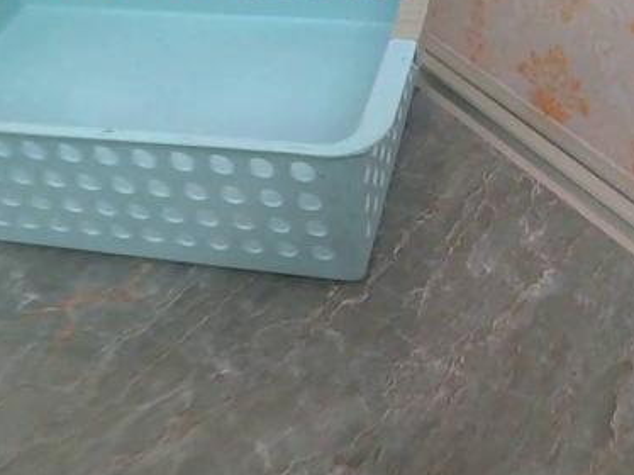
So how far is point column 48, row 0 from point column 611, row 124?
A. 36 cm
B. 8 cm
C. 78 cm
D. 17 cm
A.
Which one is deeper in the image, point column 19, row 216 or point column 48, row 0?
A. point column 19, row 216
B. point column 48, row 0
B.
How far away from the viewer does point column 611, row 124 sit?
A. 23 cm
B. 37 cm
B.
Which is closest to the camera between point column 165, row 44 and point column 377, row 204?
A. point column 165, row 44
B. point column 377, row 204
B.
